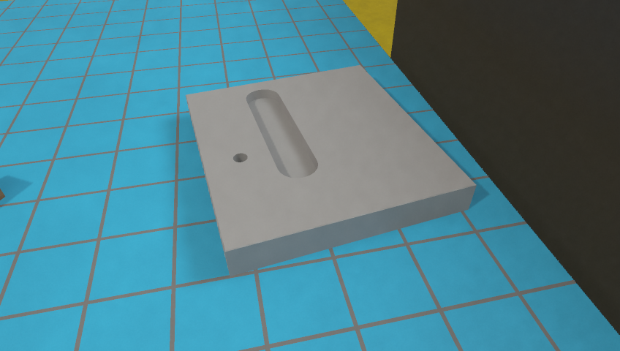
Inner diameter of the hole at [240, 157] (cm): 1 cm
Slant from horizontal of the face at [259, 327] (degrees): 0°
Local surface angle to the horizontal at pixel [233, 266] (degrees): 90°
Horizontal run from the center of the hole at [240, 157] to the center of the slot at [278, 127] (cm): 4 cm
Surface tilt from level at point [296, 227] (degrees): 2°
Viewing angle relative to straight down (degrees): 49°
